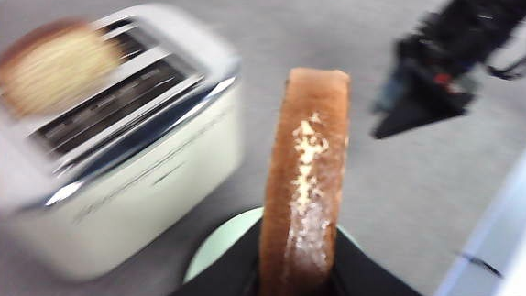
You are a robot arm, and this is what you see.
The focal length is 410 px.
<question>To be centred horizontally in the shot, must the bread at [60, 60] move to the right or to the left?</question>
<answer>right</answer>
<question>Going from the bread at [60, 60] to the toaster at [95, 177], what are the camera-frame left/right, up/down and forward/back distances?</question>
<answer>right: 0.045 metres / down: 0.097 metres / back: 0.032 metres</answer>
